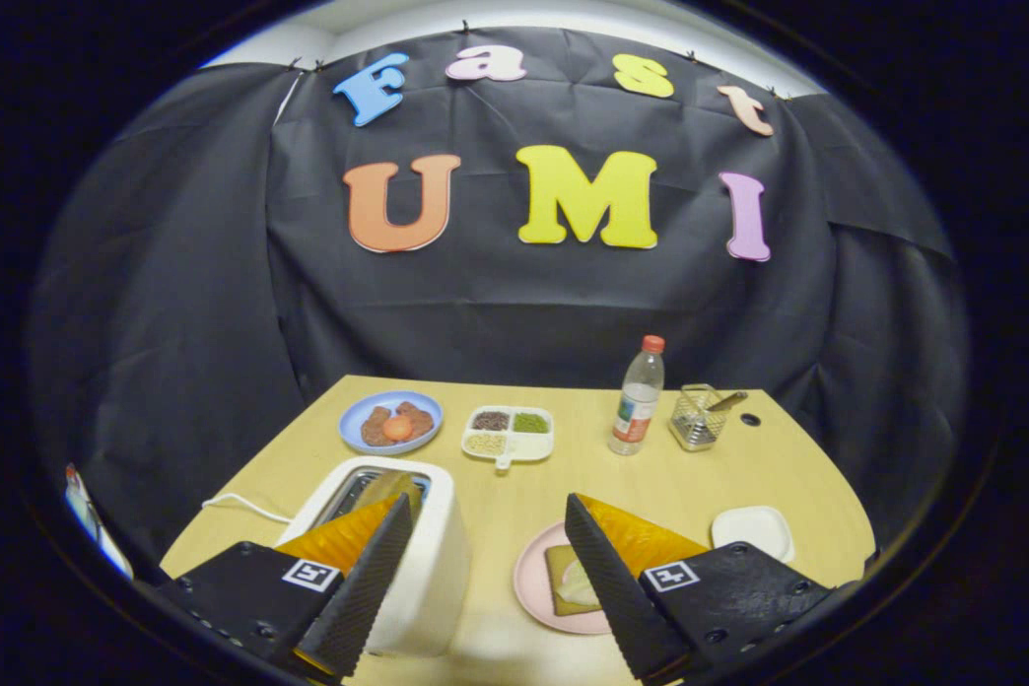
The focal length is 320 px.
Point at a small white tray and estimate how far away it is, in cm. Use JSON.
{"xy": [525, 446], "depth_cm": 51.1}
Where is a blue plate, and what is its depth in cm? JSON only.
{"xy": [385, 400], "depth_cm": 63.6}
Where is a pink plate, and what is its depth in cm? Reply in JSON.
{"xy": [534, 592], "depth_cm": 25.1}
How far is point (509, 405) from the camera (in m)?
0.671
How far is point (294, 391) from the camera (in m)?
0.804
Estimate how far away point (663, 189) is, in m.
0.629
